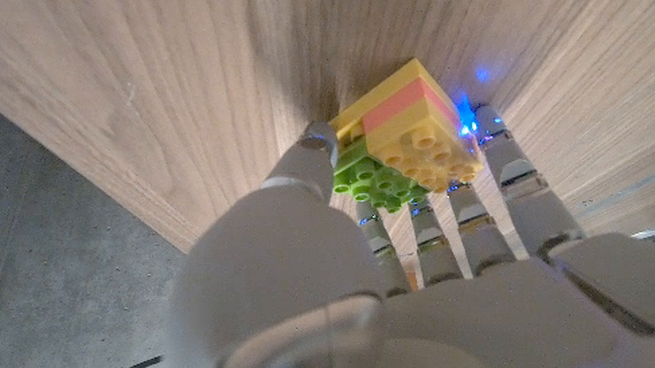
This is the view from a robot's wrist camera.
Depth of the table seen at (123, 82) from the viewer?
13.2 centimeters
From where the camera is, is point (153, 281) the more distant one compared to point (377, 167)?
yep
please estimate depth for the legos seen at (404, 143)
12.5 centimeters
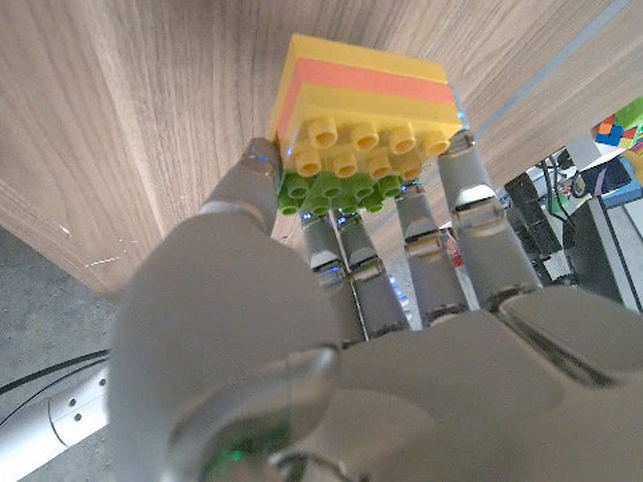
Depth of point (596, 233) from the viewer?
71.6 centimeters
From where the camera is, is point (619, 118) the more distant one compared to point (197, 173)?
yep
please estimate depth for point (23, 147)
17.6 centimeters
